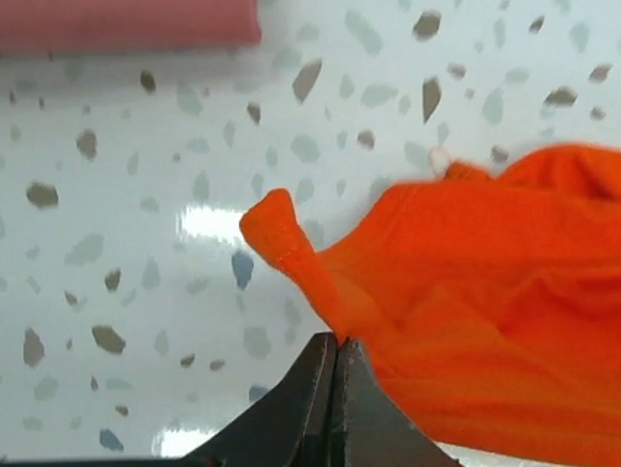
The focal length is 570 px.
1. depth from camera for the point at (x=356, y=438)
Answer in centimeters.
Depth: 8.0cm.
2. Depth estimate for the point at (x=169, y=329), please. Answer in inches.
12.9in.
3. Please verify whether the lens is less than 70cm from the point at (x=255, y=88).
yes
